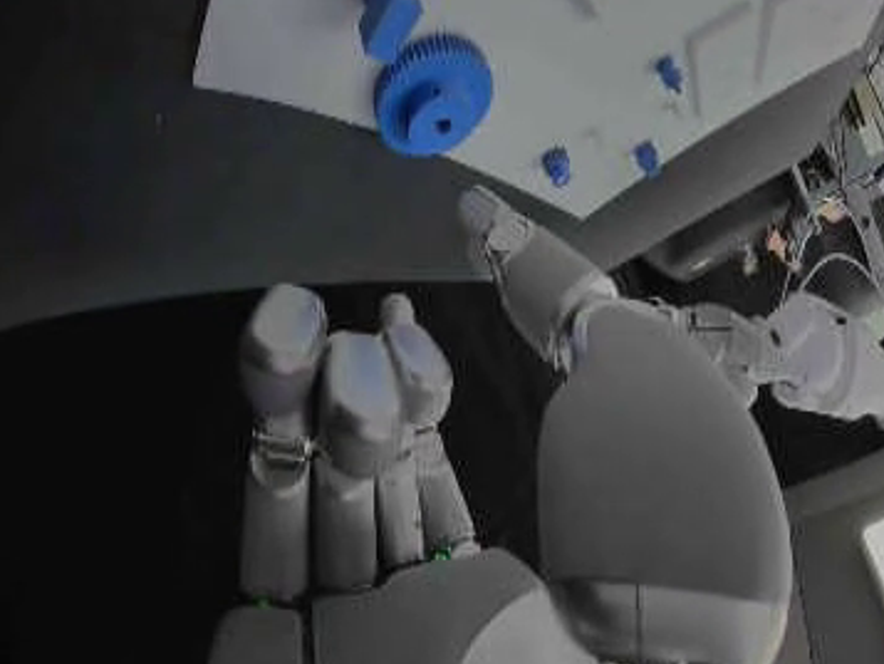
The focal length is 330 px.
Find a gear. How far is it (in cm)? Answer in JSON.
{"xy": [434, 95], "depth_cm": 12.9}
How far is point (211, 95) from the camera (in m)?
0.095
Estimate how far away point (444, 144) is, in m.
0.157
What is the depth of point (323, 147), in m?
0.154
